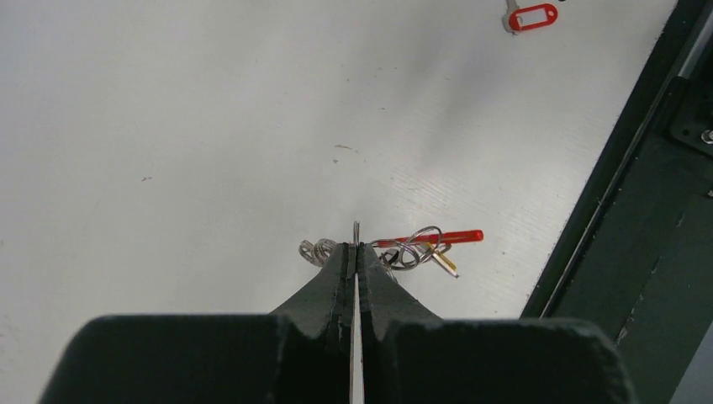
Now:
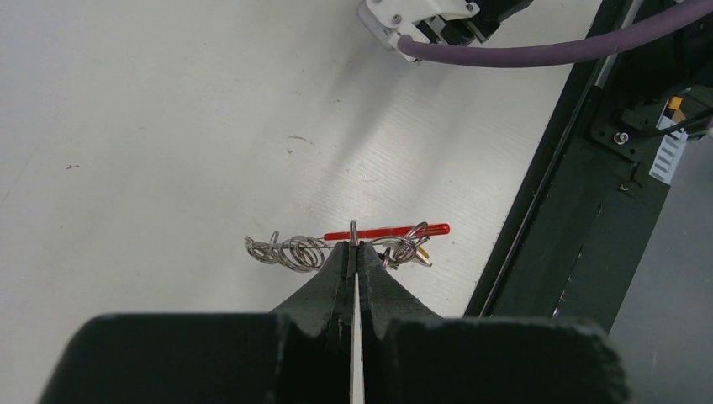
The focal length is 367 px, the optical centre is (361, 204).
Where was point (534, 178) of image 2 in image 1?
[598, 183]
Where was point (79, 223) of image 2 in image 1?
[152, 229]
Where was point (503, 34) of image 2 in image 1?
[563, 25]
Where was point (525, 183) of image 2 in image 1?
[588, 189]
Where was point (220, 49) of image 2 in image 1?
[270, 63]
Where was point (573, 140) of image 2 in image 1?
[648, 140]
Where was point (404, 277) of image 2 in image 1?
[450, 287]
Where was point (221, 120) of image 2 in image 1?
[271, 132]
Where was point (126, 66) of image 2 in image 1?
[189, 86]
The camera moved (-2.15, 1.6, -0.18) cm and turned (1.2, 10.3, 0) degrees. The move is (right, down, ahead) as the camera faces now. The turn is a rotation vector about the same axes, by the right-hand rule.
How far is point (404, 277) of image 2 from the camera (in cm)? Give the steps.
In image 1: (450, 287)
Lens distortion: small
With the camera's turn undone = (450, 287) rotated by (-1.2, -10.3, 0) degrees = (383, 293)
Shift in x = 383 - 404 = -21 px
Pixels from centre = 383 - 361 = 22 px
Depth = (focal length * move right - pixels from centre * move ahead) / shift = (367 * (-2.15) - 22 * (-0.18)) / (-21) = (-789.05 - (-3.96)) / (-21) = -785.09 / (-21) = 37.4 cm
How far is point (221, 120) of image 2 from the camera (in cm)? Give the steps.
In image 1: (271, 132)
Lens distortion: small
With the camera's turn undone = (271, 132) rotated by (-1.2, -10.3, 0) degrees = (198, 136)
Shift in x = 198 - 221 = -23 px
Pixels from centre = 198 - 361 = -163 px
Depth = (focal length * move right - pixels from centre * move ahead) / shift = (367 * (-2.15) - (-163) * (-0.18)) / (-23) = (-789.05 - 29.34) / (-23) = -818.39 / (-23) = 35.6 cm
